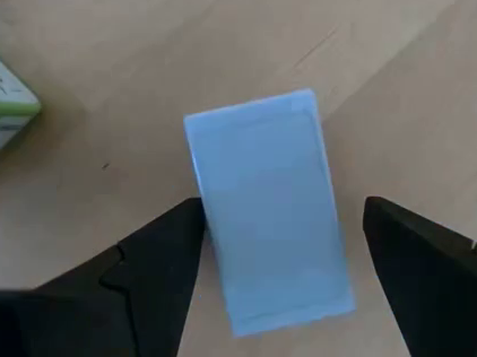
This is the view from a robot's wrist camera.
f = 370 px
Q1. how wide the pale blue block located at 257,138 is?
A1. 3.4 centimetres

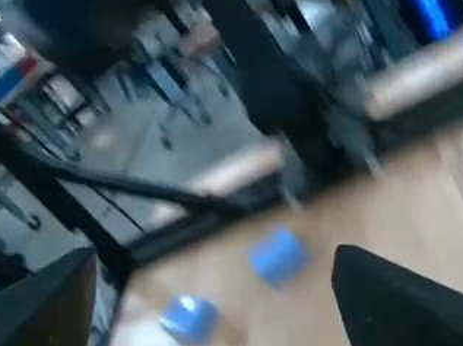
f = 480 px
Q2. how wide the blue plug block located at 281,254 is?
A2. 5.9 centimetres

